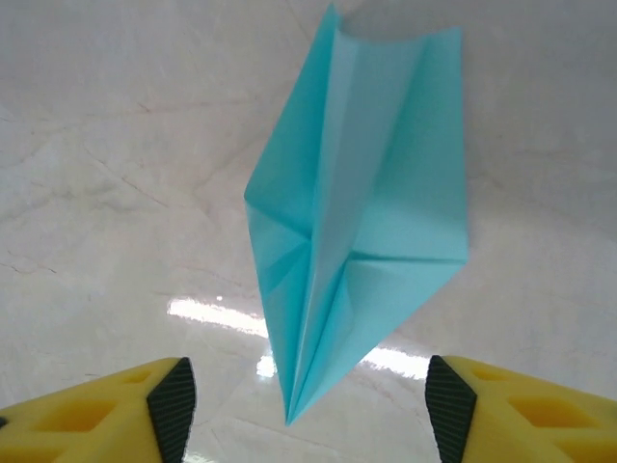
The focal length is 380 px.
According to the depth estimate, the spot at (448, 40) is 16.2 cm from the camera.
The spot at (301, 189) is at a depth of 18.2 cm.
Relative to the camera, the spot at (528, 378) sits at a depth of 7.5 cm.
